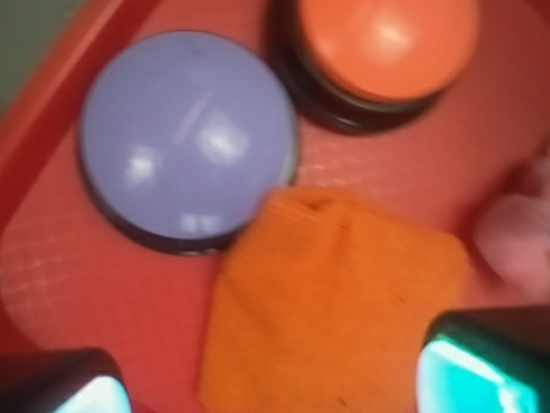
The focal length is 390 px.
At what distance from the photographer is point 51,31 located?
0.158 metres

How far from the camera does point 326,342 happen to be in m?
0.152

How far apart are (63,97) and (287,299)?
113 millimetres

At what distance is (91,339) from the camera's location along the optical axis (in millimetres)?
159

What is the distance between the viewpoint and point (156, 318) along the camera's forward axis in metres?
0.163

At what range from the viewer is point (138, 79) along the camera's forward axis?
0.129m

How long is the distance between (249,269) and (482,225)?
10.7 cm

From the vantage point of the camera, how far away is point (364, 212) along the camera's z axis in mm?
154

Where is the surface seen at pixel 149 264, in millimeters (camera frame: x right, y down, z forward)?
(-52, 24, 163)

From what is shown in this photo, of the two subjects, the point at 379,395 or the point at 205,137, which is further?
the point at 379,395

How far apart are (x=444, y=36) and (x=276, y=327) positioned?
0.129 m

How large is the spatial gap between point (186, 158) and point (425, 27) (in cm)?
10.1

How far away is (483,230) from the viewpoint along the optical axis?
0.563 feet

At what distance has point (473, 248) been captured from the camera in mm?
189

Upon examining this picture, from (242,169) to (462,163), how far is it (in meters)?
0.115

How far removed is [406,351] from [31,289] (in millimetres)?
156

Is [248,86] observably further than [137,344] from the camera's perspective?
No

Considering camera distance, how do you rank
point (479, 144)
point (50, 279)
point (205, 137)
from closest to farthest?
point (205, 137) → point (50, 279) → point (479, 144)

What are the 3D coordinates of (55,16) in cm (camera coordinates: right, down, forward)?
(-9.0, -7.8, 15.9)

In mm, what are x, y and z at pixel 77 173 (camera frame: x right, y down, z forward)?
(-79, -14, 158)

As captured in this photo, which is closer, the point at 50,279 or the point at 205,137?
the point at 205,137

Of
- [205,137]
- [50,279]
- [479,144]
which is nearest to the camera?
[205,137]

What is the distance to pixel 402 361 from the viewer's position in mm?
158
